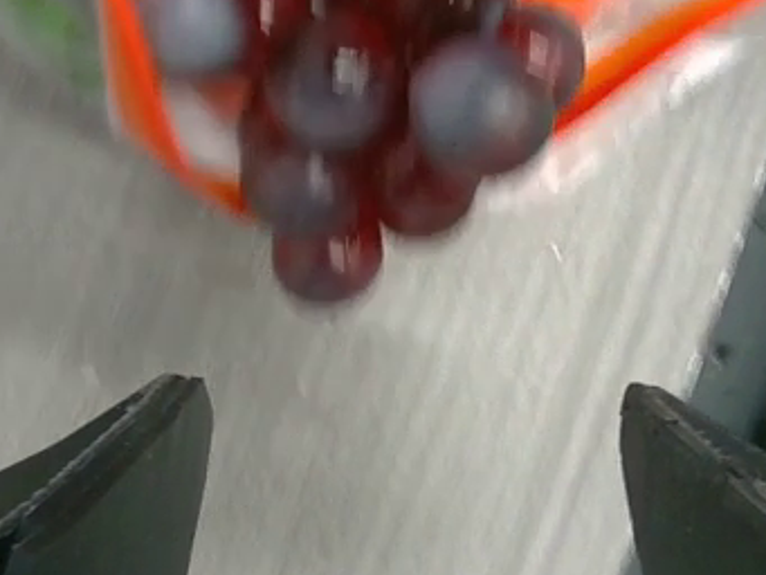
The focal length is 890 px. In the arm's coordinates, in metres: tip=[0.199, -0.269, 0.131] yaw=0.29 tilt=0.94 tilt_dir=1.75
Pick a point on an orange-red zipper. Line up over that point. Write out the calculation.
Orange-red zipper: pixel (129, 66)
Spot straight below the gripper: (359, 376)
Error right in the picture: about -0.044 m
Error up in the picture: about 0.049 m
Picture right, in the arm's axes = (cos(yaw), sin(yaw)) = (cos(0.29), sin(0.29)) = (0.958, 0.286)
Picture up, in the arm's axes = (-sin(yaw), cos(yaw)) = (-0.286, 0.958)
Move = error right * picture right + error up * picture up = -0.044 * (0.958, 0.286) + 0.049 * (-0.286, 0.958) = (-0.056, 0.034) m
Goal = tip + move = (0.199, -0.269) + (-0.056, 0.034) = (0.143, -0.235) m
Length of the move = sqrt((-0.056)^2 + 0.034^2) = 0.066 m
Lined up before moving (within 0.02 m)? 0.066 >= 0.02, so no
